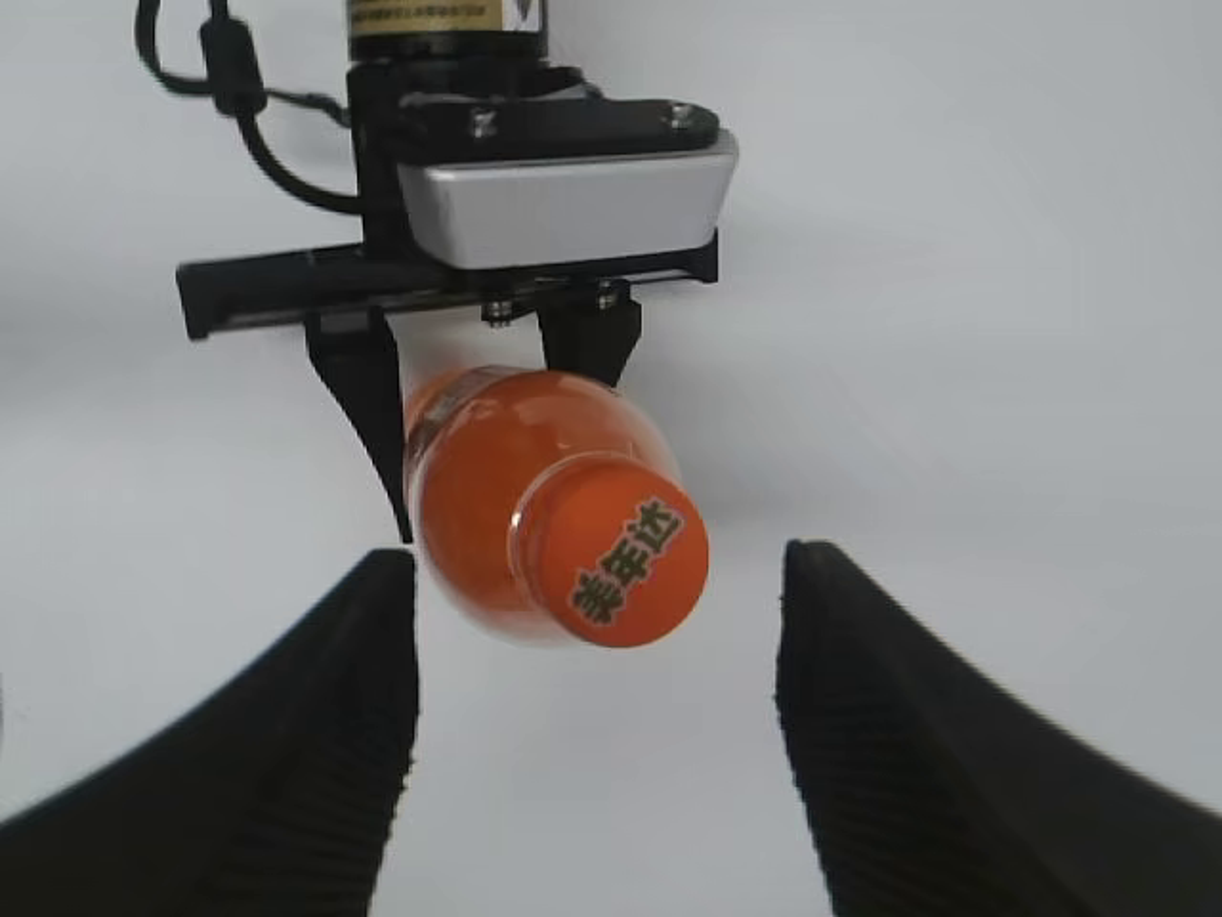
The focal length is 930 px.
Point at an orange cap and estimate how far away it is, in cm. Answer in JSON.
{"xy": [613, 543], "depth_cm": 15.0}
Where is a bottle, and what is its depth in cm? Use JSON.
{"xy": [558, 524], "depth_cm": 15.0}
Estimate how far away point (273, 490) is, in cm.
36.5
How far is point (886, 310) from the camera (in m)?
0.42
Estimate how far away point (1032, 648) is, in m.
0.44
